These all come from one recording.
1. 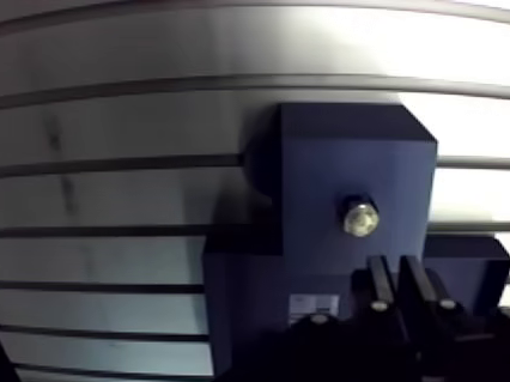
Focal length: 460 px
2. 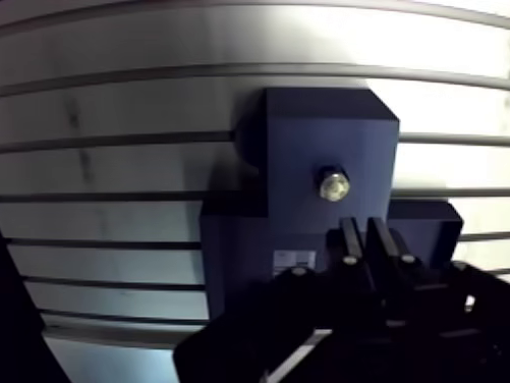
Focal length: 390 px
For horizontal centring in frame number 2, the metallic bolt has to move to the left.
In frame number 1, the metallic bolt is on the right.
